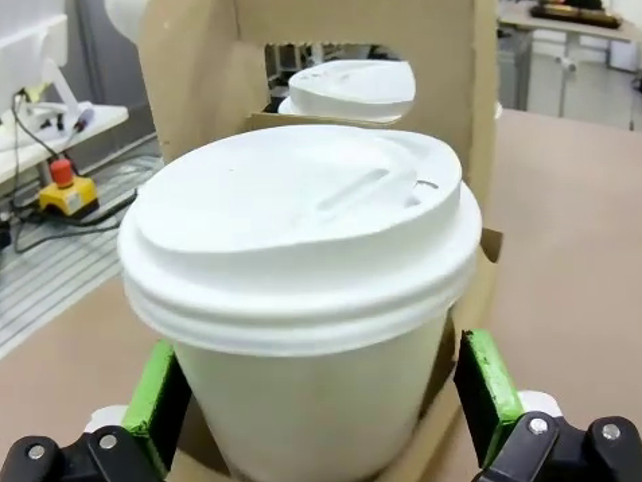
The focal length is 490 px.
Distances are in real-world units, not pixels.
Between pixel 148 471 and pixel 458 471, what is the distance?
18.5 centimetres

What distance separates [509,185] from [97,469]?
18.76 inches

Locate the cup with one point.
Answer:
(300, 306)

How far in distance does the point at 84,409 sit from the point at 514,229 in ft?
1.195

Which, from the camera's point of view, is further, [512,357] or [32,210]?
[32,210]

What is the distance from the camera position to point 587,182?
479 millimetres

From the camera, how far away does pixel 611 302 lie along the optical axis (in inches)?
12.41

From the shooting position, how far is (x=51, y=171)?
72.5cm

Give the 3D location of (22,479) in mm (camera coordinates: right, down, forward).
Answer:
(-57, 47, 74)

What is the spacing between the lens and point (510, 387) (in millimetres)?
107

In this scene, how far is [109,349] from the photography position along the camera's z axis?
30.9 centimetres

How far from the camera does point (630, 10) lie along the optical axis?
432.0 cm

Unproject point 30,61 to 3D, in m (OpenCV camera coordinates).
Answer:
(-0.534, -0.329, 0.747)

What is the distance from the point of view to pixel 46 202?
74.9cm

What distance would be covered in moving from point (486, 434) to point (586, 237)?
346 mm

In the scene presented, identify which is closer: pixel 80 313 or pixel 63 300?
pixel 80 313

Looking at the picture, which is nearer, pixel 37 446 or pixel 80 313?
pixel 37 446

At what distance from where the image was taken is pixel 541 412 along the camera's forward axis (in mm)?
96
